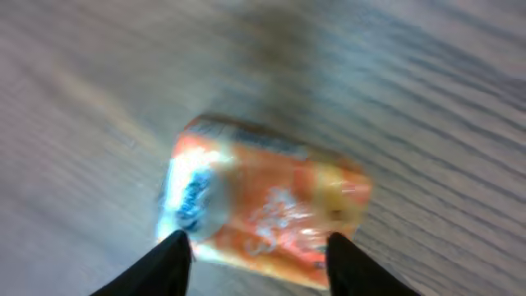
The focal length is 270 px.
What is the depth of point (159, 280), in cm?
6.8
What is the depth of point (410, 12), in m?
0.103
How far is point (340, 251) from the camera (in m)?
0.078
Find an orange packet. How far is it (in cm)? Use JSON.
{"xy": [263, 210], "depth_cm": 10.1}
